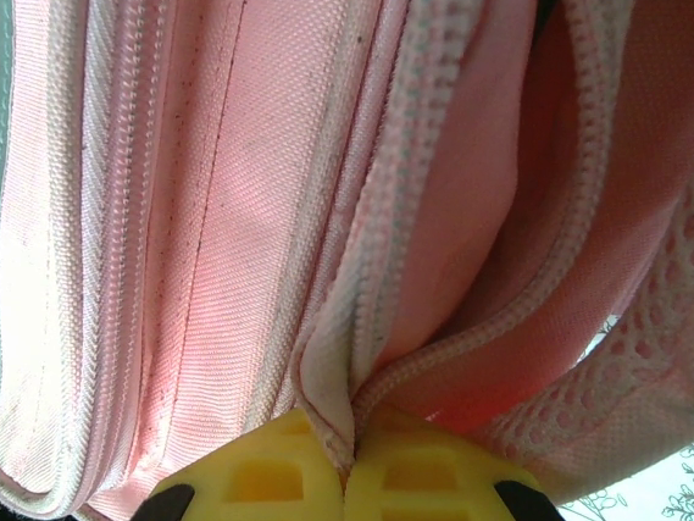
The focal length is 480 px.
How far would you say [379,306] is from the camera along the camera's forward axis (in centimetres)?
7.3

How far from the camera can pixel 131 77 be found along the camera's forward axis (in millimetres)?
79

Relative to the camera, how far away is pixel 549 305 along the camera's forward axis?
0.091 m

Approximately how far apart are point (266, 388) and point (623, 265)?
7.5 cm

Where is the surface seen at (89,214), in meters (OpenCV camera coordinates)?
(-0.049, -0.009, 0.089)

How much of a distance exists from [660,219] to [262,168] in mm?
74

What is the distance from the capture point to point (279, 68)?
79mm

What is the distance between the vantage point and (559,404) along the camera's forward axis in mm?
78

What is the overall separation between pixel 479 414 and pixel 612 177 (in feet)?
0.168

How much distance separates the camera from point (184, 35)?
0.266 ft

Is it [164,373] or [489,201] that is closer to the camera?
[489,201]

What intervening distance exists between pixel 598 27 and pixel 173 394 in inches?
4.45

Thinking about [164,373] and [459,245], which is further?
[164,373]

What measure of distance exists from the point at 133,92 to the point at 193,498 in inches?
2.57

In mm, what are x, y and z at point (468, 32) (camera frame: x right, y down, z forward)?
(16, -30, 62)

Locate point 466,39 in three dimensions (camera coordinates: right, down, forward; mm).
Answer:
(16, -29, 62)

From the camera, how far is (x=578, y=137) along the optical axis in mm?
78

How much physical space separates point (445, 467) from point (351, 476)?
14mm

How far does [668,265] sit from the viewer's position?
68 mm

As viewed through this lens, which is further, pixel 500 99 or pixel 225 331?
pixel 225 331

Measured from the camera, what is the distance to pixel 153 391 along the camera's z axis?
0.116m
